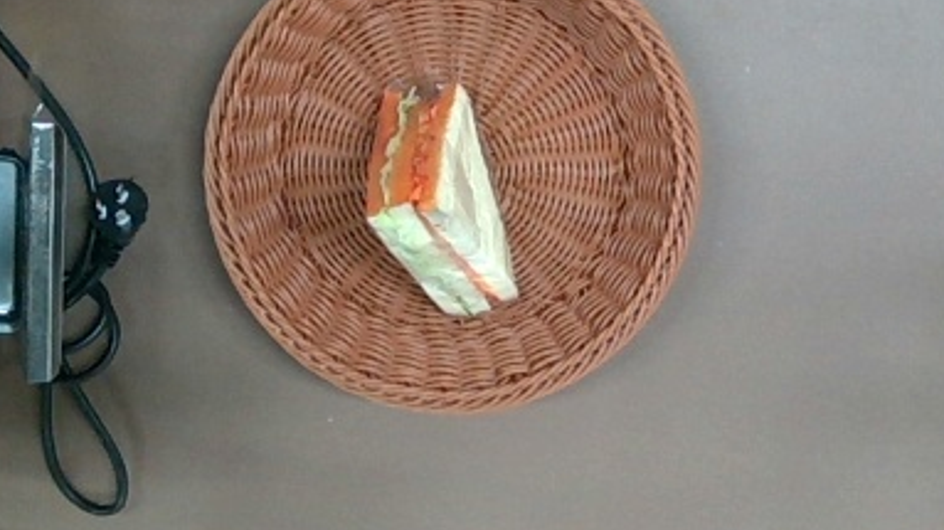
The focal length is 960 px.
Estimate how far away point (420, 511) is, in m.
0.649
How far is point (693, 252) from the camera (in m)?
0.629
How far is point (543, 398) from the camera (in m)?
0.592
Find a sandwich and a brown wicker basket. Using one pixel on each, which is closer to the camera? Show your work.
Sandwich: pixel (435, 220), depth ≈ 48.6 cm
Brown wicker basket: pixel (568, 67), depth ≈ 59.6 cm
Depths: 48.6 < 59.6
Answer: sandwich
